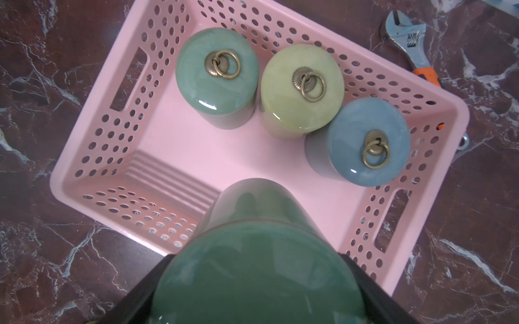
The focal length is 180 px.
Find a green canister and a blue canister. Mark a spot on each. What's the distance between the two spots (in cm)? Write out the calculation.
Green canister: at (216, 73), depth: about 16.3 cm
Blue canister: at (367, 143), depth: about 16.3 cm
Gap across the image: about 14.7 cm
Depth gap = 16.3 - 16.3 = 0.0 cm
Total distance = sqrt(gap across the image^2 + depth gap^2) = sqrt(14.7^2 + 0.0^2) = 14.7 cm
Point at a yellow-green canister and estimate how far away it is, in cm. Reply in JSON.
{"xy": [302, 87], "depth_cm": 15.8}
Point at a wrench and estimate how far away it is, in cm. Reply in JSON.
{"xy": [410, 42], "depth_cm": 25.3}
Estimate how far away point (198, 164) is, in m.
0.257
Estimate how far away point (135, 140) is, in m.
0.244
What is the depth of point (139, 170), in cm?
25.6
